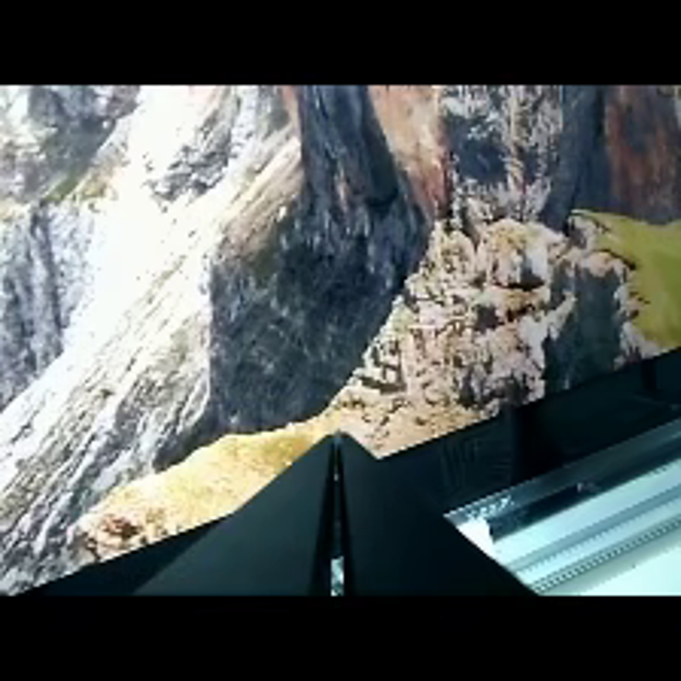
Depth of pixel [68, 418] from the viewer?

30.0 centimetres

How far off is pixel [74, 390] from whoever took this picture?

30.0 centimetres

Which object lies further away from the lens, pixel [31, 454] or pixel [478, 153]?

pixel [478, 153]

